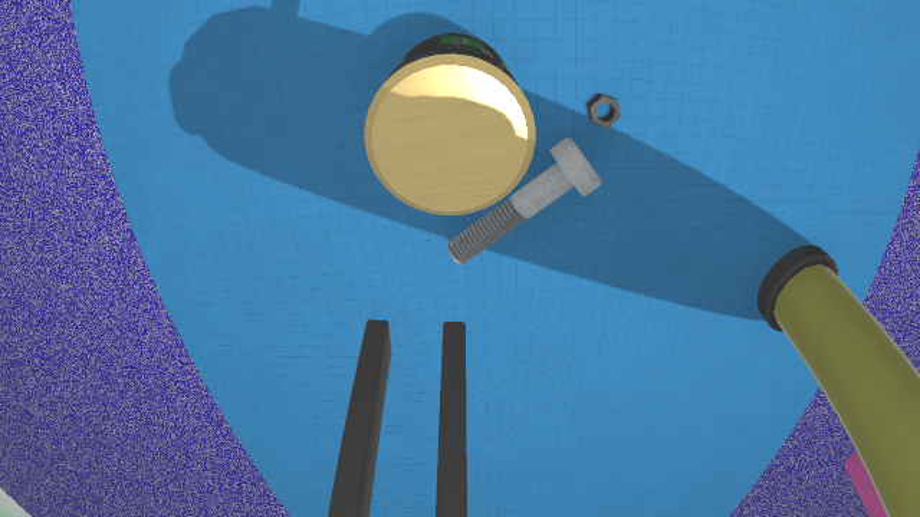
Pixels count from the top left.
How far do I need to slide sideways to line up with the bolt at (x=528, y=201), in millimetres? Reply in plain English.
The left/right gap between the gripper fingers and the bolt at (x=528, y=201) measures 55 mm right.
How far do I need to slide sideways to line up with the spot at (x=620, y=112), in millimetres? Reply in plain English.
The left/right gap between the gripper fingers and the spot at (x=620, y=112) measures 119 mm right.
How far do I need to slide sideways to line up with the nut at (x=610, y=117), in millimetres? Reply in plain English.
The left/right gap between the gripper fingers and the nut at (x=610, y=117) measures 110 mm right.
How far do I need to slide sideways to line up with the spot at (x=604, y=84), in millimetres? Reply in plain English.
The left/right gap between the gripper fingers and the spot at (x=604, y=84) measures 105 mm right.
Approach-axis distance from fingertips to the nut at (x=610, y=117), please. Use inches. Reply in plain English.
The remaining forward travel before the fingers are even with the nut at (x=610, y=117) is 7.9 in.
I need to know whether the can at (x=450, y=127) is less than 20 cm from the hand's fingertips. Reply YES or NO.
YES.
